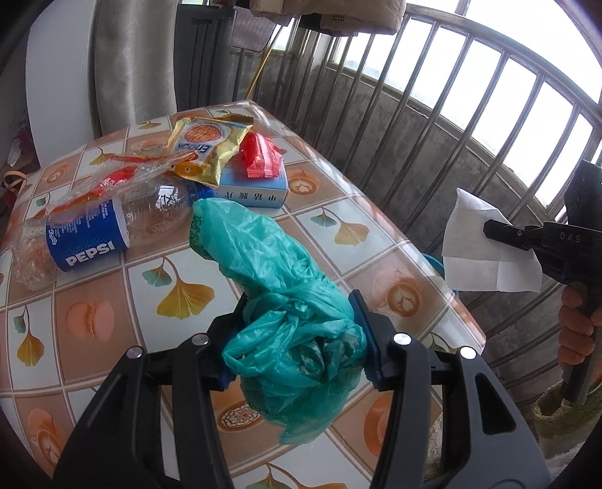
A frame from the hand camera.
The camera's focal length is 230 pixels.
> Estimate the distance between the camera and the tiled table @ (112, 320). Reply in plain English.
Close to 137 millimetres.
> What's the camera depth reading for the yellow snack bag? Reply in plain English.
205 millimetres from the camera.
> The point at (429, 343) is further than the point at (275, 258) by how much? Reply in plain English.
Approximately 99 millimetres.
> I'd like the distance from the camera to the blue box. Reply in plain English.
Its depth is about 249 millimetres.
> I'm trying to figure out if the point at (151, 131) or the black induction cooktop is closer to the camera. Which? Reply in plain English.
I don't see any black induction cooktop in this image.
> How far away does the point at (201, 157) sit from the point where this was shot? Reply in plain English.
About 202 millimetres from the camera.
